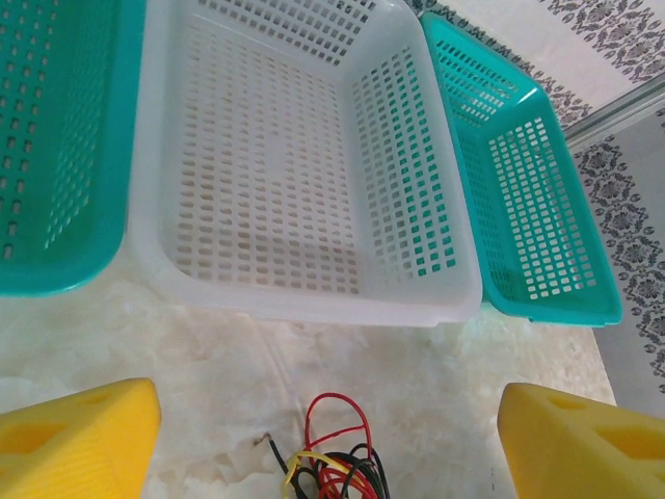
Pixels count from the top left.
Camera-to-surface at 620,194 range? 692 mm.
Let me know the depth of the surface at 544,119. 574 mm.
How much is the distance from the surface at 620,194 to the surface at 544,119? 245 mm.
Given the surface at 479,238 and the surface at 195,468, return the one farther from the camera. The surface at 479,238.
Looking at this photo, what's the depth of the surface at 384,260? 390 mm.
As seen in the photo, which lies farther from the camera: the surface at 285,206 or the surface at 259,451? The surface at 285,206.
